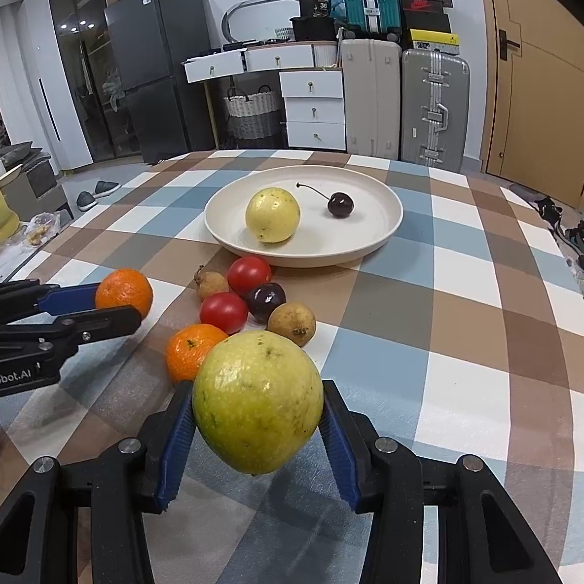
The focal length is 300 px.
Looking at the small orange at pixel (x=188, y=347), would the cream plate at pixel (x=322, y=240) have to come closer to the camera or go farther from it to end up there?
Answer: closer
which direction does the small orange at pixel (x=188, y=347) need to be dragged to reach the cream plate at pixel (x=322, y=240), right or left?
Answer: right
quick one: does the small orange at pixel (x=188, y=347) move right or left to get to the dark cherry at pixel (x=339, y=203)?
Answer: right
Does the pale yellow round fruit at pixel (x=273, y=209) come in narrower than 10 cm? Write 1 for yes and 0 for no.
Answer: 1
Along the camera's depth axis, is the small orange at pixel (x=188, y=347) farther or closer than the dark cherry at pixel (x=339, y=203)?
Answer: closer
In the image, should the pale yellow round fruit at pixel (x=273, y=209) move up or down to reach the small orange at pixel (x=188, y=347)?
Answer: down
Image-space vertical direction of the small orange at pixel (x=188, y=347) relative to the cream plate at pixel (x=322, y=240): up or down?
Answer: down
